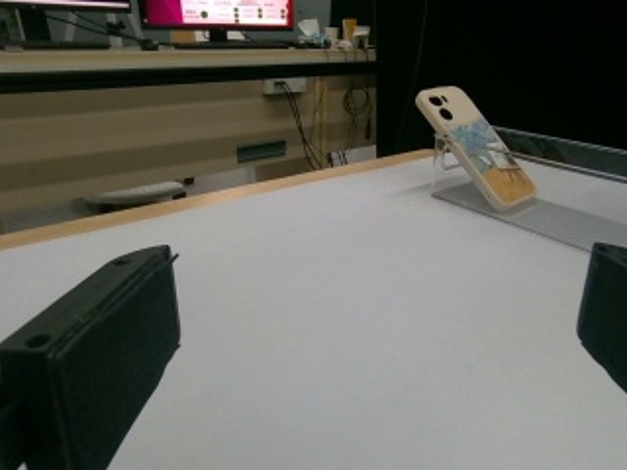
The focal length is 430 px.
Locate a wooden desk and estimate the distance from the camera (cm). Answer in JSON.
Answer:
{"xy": [142, 118], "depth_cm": 139.2}

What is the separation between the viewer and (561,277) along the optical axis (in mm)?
329

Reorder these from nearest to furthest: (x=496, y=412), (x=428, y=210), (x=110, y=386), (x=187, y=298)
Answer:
(x=110, y=386) < (x=496, y=412) < (x=187, y=298) < (x=428, y=210)

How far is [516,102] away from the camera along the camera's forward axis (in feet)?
3.881

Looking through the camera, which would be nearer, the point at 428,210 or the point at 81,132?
the point at 428,210

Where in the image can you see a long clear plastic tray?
(620,230)

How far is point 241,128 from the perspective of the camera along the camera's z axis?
1.596 m

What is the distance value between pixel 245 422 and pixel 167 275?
0.147 metres

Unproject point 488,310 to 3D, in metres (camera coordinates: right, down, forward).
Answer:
(0.122, 0.053, 0.291)

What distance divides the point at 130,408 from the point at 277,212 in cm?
39.1

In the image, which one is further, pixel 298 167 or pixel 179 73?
pixel 298 167

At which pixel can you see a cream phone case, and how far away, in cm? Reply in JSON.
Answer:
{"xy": [475, 149], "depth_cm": 46.5}

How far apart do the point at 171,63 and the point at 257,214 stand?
3.625 feet

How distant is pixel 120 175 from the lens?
4.690ft

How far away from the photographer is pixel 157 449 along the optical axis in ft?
0.645

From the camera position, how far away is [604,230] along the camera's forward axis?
39.7cm

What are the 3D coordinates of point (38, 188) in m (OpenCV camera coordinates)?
(-0.831, -0.140, 1.315)

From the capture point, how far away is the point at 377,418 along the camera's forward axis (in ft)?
0.686

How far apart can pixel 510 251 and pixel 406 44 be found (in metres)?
1.264

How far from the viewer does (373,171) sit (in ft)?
1.961
